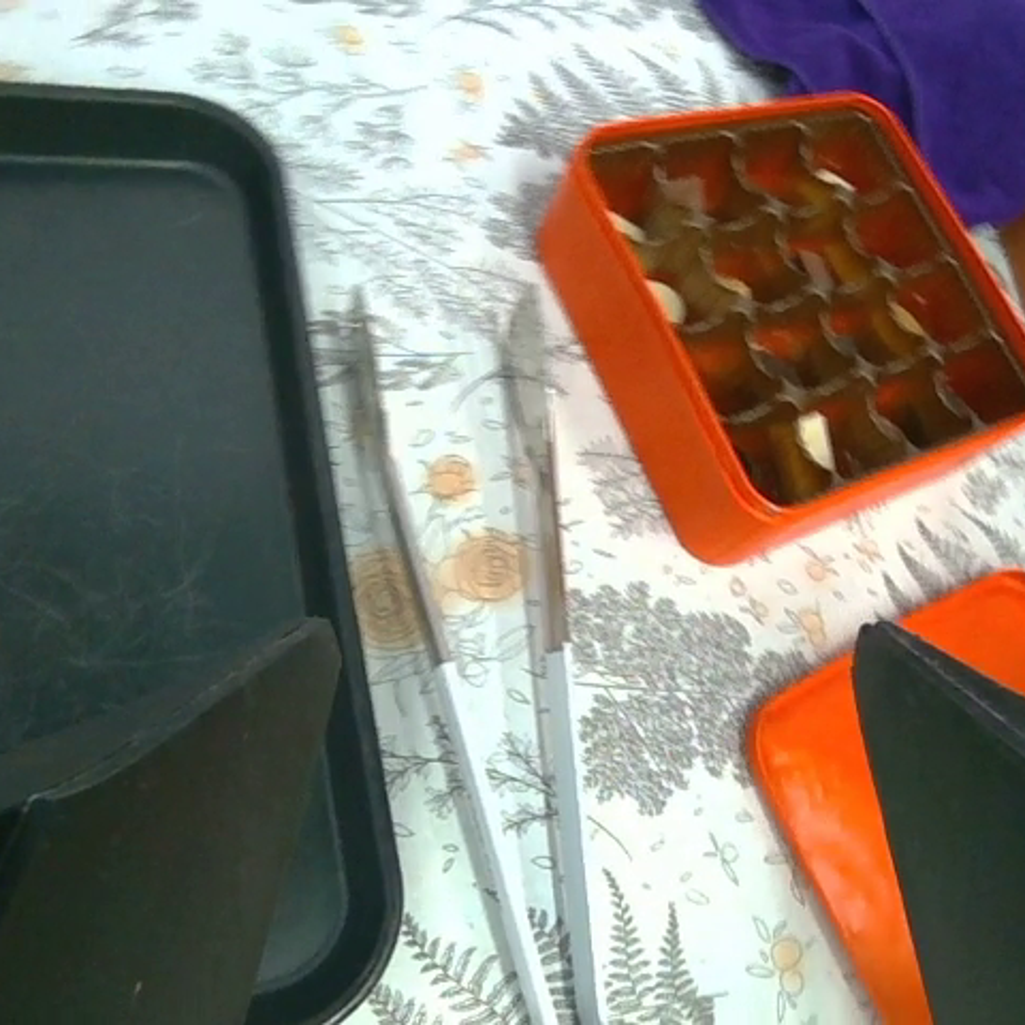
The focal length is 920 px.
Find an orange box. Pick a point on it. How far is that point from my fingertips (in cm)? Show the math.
Where the fingertips would meet: pixel (596, 638), depth ≈ 14.9 cm
Orange box: pixel (765, 203), depth ≈ 41.3 cm
Forward = object depth - fingertip depth = 41.3 - 14.9 = 26.4 cm
Right of the fingertips ≈ 7.2 cm
Down from the fingertips ≈ -16.2 cm
Distance = sqrt(forward^2 + right^2 + down^2) = sqrt(26.4^2 + 7.2^2 + (-16.2)^2) = 31.8 cm
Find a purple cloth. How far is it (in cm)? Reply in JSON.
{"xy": [972, 65], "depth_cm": 49.7}
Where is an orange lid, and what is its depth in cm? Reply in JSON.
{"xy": [1002, 628], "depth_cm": 42.8}
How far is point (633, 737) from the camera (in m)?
0.35
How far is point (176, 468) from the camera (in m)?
0.33
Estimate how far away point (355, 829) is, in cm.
29.6
